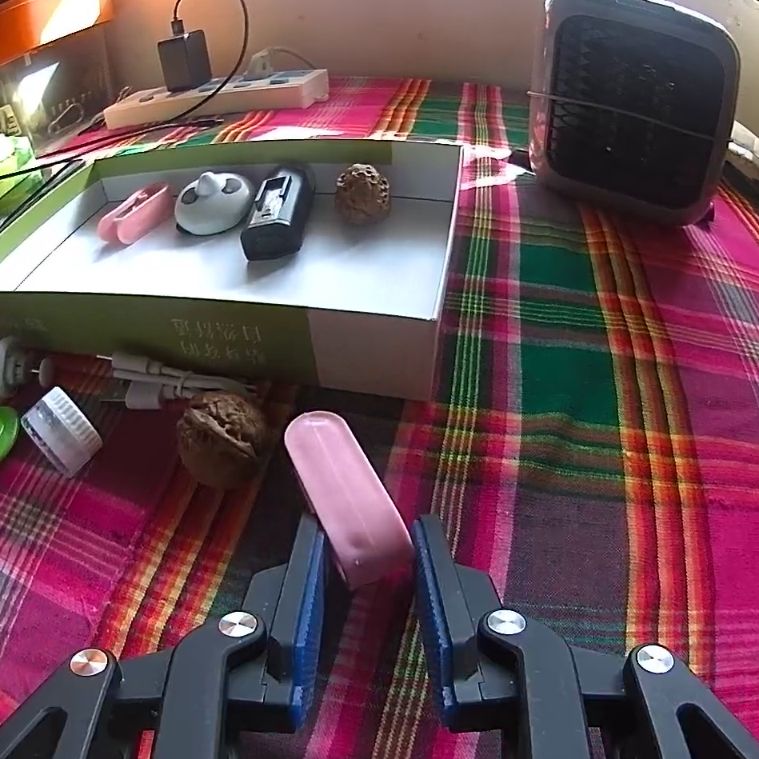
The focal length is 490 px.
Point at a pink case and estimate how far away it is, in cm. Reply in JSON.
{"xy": [345, 493], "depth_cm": 11.4}
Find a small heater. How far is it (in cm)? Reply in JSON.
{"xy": [633, 105], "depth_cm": 19.2}
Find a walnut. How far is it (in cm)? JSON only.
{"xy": [221, 437], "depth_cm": 13.0}
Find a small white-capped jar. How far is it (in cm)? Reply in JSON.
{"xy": [62, 429], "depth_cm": 13.5}
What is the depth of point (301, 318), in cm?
14.3
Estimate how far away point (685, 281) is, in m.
0.20
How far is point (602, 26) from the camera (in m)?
0.17
